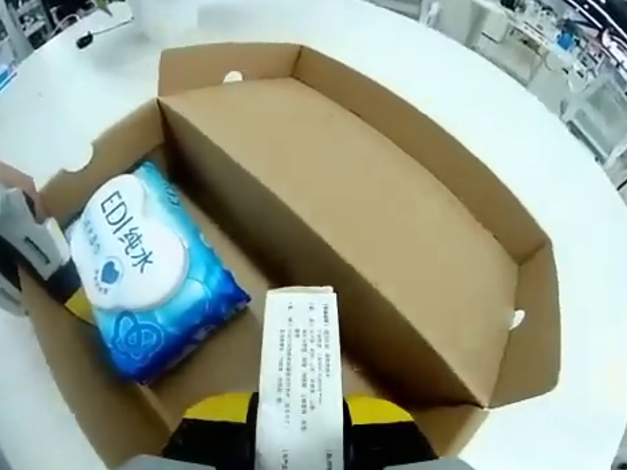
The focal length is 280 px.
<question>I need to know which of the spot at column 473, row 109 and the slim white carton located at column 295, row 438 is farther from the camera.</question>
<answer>spot at column 473, row 109</answer>
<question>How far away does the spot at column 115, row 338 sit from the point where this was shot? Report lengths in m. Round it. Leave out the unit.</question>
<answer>0.13</answer>
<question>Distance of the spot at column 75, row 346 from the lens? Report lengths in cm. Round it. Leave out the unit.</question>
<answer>12</answer>
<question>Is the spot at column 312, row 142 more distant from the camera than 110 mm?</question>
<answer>yes</answer>
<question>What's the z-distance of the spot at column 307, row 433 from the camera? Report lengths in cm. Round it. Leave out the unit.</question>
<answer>7</answer>
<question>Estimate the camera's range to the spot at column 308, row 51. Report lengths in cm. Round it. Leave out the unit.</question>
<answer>25</answer>
